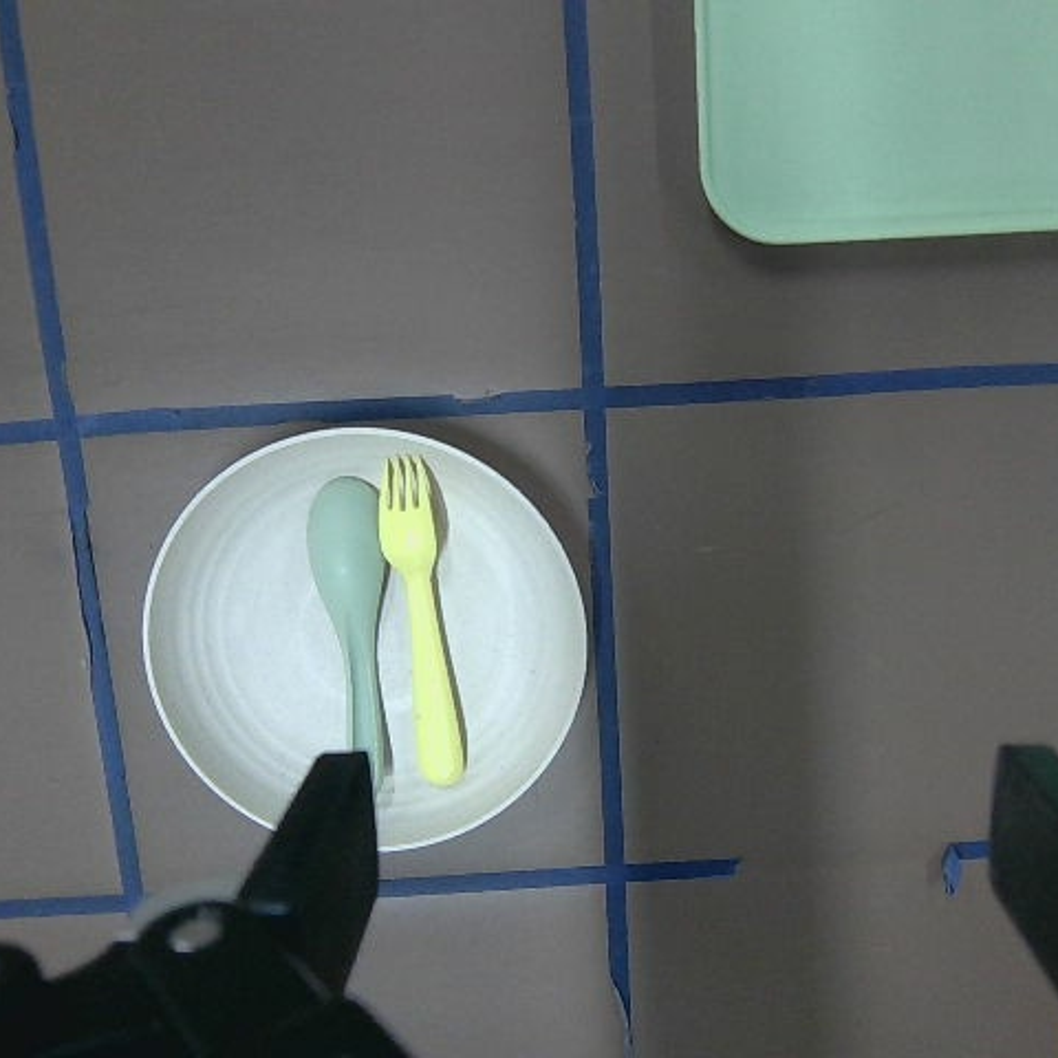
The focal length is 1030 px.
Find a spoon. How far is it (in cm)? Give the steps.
Location: (347, 556)
Endpoints: (338, 479), (374, 792)
Size in pixels = sqrt((374 - 338)^2 + (792 - 479)^2) = 315 px
True size ≈ 15.0 cm
Distance from the camera = focal length * true size / size in pixels = 1030 * 15.0 / 315 = 49.0 cm
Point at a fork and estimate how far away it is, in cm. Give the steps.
Location: (404, 512)
Endpoints: (397, 456), (440, 786)
Size in pixels = sqrt((440 - 397)^2 + (786 - 456)^2) = 333 px
True size ≈ 15.5 cm
Distance from the camera = focal length * true size / size in pixels = 1030 * 15.5 / 333 = 47.9 cm
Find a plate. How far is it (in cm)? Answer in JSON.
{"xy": [243, 660], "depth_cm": 48.3}
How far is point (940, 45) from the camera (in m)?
0.437
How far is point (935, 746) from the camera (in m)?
0.503
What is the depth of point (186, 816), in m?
0.502
